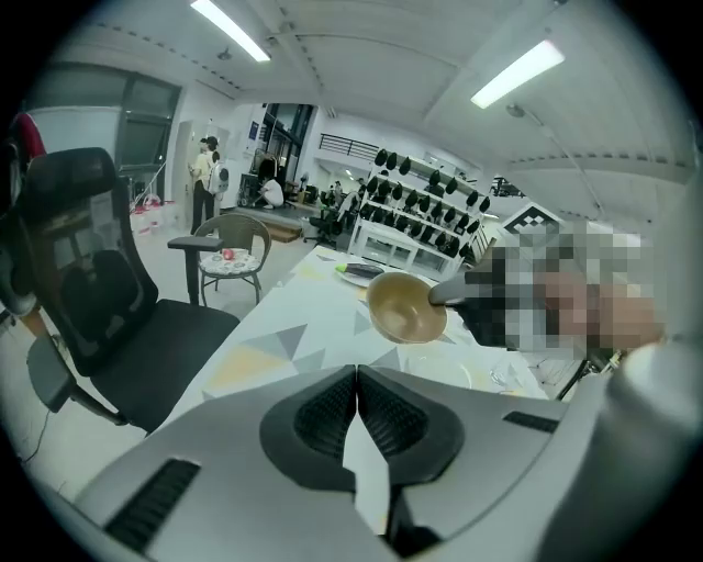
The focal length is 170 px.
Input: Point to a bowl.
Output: x=406, y=308
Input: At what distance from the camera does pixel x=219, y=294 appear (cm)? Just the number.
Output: 121.2
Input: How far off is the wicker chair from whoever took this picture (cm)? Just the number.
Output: 106.4
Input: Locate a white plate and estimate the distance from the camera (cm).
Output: x=443, y=371, 26.7 centimetres
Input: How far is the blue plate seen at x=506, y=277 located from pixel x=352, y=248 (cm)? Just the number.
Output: Blue plate not found.
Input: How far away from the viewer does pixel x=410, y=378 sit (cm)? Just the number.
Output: 8.4
